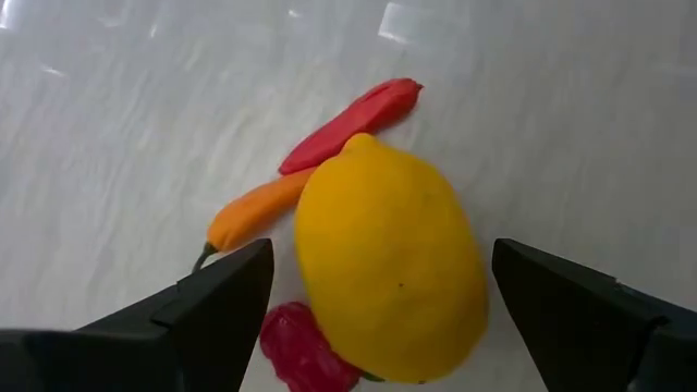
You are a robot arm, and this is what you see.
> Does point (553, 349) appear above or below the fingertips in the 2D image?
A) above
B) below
B) below
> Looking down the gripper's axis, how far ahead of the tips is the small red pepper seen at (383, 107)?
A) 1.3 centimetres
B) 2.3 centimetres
B) 2.3 centimetres
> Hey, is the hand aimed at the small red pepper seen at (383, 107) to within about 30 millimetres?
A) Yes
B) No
B) No
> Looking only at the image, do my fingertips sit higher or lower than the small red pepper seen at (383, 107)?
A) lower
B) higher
A) lower
